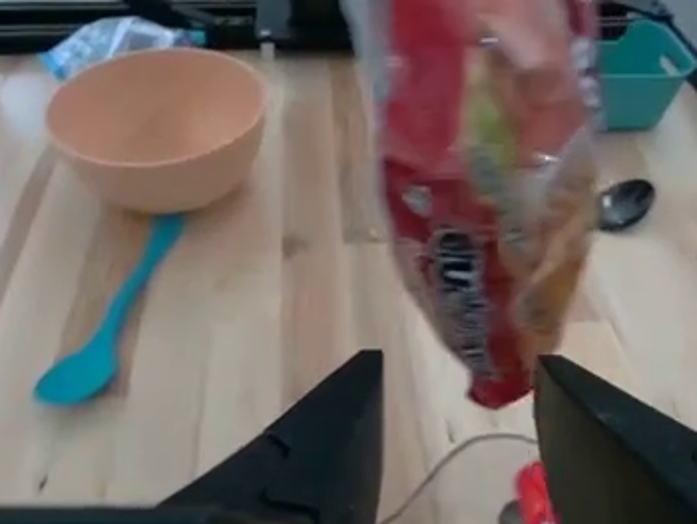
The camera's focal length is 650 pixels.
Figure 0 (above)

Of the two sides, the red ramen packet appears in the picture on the right.
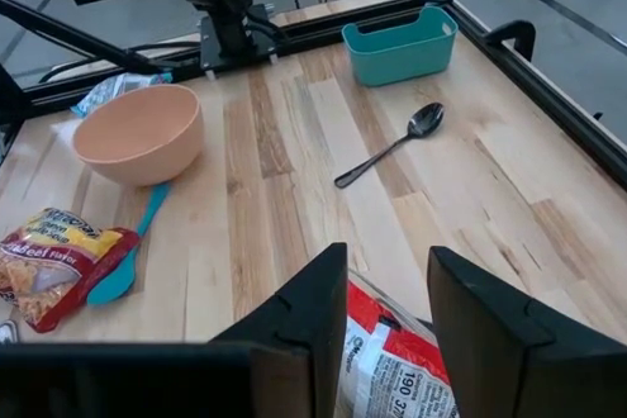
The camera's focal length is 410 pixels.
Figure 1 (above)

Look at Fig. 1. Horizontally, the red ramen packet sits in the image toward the left.
